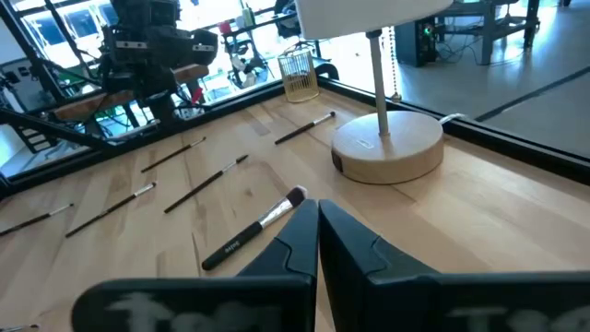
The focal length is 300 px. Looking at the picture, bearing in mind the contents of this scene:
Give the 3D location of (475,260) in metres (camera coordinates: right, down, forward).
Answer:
(0.147, 0.079, 0.240)

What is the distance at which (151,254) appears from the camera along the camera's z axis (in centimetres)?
34.7

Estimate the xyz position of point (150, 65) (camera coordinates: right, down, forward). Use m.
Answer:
(-0.284, -0.196, 0.594)

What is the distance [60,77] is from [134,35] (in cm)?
167.0

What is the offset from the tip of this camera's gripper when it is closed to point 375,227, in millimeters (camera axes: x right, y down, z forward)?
(72, 45, 189)

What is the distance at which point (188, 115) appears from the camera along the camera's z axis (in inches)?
28.66

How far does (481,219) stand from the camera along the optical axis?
0.27 metres

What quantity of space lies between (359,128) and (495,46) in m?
3.73

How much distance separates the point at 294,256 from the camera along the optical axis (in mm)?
65

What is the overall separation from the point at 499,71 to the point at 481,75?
142 mm

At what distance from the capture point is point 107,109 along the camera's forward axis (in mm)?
1606

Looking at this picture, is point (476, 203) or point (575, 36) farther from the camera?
point (575, 36)

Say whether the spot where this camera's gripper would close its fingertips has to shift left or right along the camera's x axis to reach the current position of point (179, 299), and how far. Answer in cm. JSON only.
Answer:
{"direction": "left", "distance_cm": 2.3}

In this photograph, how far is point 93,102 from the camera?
1.51 metres

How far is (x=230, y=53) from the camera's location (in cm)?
440.2

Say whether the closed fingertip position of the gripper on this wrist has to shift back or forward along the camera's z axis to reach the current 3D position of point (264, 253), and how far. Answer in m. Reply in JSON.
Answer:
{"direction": "back", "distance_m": 0.042}

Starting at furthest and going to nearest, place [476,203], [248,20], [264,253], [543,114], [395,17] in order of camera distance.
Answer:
[248,20] > [543,114] > [476,203] > [395,17] > [264,253]

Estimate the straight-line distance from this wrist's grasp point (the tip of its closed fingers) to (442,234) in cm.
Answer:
20.9

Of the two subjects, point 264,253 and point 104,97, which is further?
point 104,97

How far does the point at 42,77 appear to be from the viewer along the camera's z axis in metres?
1.54

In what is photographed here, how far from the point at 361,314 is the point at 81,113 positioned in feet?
6.00

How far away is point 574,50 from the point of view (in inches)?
103.92

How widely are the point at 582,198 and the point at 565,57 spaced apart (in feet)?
10.64

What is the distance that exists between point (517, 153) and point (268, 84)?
60.2 centimetres

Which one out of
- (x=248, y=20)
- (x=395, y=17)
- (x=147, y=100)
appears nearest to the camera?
(x=395, y=17)

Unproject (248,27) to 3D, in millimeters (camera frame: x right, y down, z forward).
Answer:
(-663, -2023, 4443)

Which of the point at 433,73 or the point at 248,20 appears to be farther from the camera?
the point at 248,20
